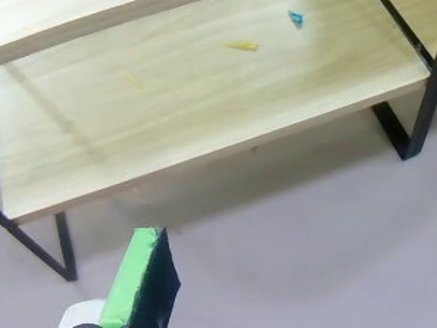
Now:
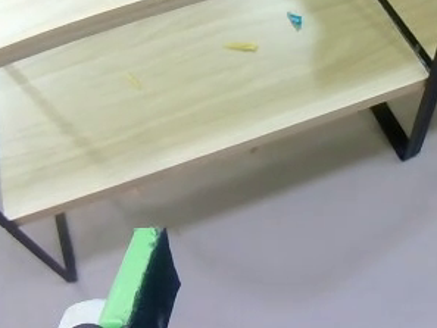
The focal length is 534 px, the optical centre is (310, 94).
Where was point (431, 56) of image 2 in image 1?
[433, 55]
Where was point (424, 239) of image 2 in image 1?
[425, 238]
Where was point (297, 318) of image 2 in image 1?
[298, 317]
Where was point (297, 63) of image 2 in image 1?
[298, 62]
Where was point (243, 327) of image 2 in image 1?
[243, 326]
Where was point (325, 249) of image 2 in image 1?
[326, 248]
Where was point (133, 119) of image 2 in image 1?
[133, 118]
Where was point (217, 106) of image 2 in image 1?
[217, 105]
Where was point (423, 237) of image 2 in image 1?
[423, 237]
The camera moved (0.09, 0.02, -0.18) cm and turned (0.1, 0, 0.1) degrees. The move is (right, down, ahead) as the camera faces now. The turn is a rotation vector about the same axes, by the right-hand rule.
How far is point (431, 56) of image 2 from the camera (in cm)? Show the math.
Same point in image 1: (433, 55)
Lens distortion: small
With the camera's turn undone = (433, 55) rotated by (-0.1, 0, -0.1) degrees = (433, 56)
Shift in x = 433 − 431 = 2 px, too small to triangulate
Estimated depth ≈ 49.7 cm
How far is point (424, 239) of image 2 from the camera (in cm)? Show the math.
Same point in image 1: (425, 238)
Lens distortion: too large to triangulate
Estimated depth ≈ 55.8 cm
